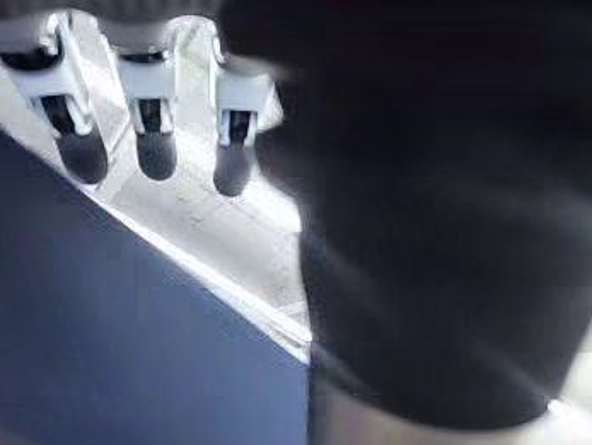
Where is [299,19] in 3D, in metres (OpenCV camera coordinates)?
(0.000, -0.020, 0.053)

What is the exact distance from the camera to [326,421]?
0.222ft

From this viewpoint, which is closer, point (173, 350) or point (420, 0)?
point (420, 0)

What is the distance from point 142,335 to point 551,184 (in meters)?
0.059

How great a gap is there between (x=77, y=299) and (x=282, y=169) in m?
0.036

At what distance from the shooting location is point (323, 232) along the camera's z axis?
60 mm

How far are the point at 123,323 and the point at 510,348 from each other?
0.174ft

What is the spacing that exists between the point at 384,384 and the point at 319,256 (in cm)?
1.7

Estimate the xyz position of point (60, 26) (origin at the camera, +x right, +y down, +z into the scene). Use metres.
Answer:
(-0.045, -0.037, 0.097)

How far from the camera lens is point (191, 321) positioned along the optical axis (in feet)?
0.285

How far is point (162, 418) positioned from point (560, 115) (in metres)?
0.065

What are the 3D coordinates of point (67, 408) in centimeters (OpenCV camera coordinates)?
(-3.1, 2.5, 6.5)

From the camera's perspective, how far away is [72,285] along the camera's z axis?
71mm

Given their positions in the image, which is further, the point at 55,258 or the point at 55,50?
the point at 55,50

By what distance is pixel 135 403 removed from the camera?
7.3 cm

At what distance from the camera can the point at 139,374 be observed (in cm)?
7.5

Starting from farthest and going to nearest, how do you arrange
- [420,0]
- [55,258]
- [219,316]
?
[219,316] > [55,258] > [420,0]

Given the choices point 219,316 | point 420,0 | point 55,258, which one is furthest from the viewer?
point 219,316

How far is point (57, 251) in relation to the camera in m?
0.071

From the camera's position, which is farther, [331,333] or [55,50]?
[55,50]

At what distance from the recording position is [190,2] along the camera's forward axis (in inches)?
2.72

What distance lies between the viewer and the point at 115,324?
74 mm

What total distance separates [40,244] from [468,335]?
0.186 feet
